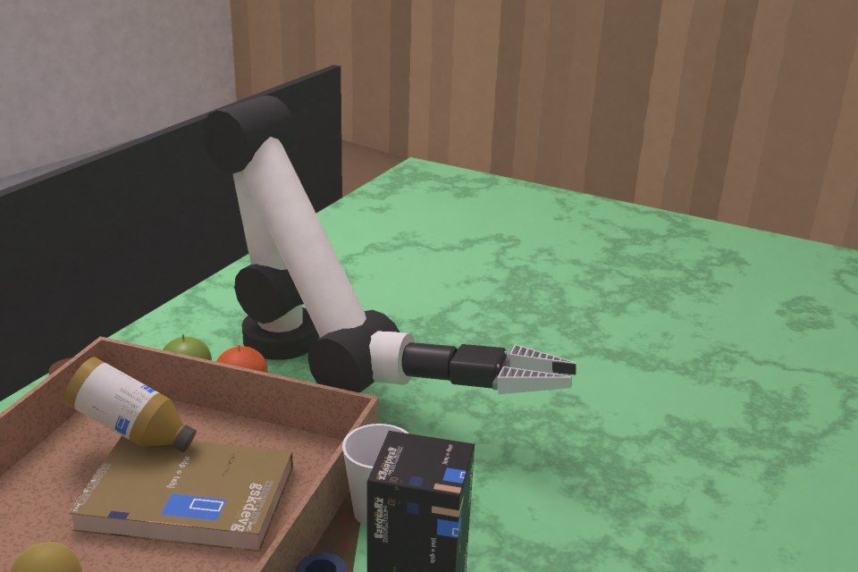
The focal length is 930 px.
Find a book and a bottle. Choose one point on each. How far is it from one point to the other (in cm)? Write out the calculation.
Book: at (186, 494), depth ≈ 103.7 cm
Bottle: at (126, 406), depth ≈ 107.4 cm
Gap across the image ≈ 12.3 cm
Depth gap = 107.4 - 103.7 = 3.7 cm
Distance = √(gap across the image² + depth gap²) = √(12.3² + 3.7²) = 12.8 cm
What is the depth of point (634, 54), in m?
3.891
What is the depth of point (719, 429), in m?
1.230
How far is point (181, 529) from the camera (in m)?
0.998
